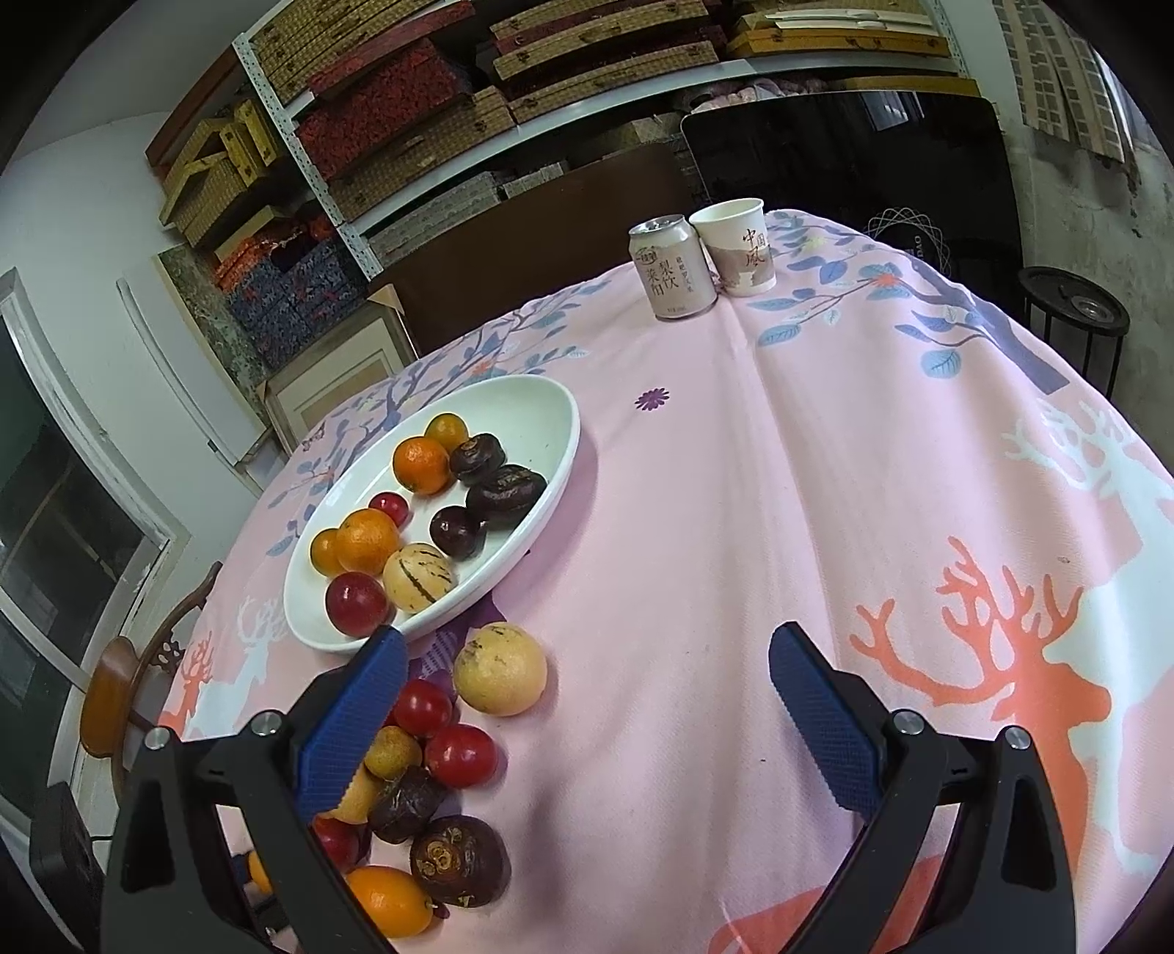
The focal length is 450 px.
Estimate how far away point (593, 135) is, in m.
0.901
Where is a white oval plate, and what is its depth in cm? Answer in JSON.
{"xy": [527, 412], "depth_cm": 33.7}
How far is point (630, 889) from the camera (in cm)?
11.4
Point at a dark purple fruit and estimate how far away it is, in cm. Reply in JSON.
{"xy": [454, 528], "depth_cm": 25.0}
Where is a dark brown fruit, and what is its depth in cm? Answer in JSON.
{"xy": [458, 856], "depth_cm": 12.7}
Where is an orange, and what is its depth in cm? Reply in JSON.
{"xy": [422, 459], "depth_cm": 30.7}
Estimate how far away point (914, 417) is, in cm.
18.7
